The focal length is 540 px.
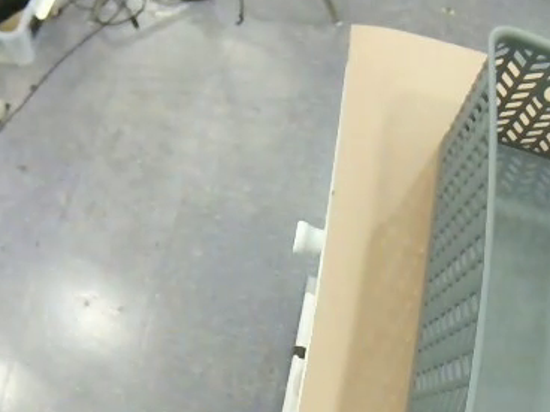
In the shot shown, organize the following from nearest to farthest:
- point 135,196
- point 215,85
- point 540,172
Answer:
point 540,172
point 135,196
point 215,85

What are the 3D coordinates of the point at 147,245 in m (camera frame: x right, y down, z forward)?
(-0.303, 0.092, 1.261)

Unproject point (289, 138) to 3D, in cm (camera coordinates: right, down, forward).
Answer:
(3.8, -17.9, 141.7)

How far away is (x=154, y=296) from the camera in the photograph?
1.212 metres

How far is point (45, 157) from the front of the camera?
1.341 m

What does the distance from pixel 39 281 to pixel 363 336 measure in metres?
1.037

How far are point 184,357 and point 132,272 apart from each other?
0.237 meters

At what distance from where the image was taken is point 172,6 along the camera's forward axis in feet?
5.220

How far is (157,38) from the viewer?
1.534 metres

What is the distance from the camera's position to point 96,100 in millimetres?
1426

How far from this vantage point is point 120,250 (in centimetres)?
125.1

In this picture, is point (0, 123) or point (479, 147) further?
point (0, 123)

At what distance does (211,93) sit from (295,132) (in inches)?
10.01

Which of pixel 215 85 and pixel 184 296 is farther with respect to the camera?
pixel 215 85

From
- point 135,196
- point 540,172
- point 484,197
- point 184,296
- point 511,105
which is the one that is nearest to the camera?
point 484,197

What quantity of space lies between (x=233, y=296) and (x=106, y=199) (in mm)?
402

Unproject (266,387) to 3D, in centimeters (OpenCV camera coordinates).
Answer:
(-1.6, 39.8, 114.6)

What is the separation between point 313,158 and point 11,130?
82.7 centimetres

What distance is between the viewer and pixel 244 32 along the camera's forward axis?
1.565 metres

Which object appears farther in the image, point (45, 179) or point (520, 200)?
point (45, 179)

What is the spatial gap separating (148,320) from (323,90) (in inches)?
30.78

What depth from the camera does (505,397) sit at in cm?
35.9

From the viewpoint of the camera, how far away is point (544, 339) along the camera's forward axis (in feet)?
1.247
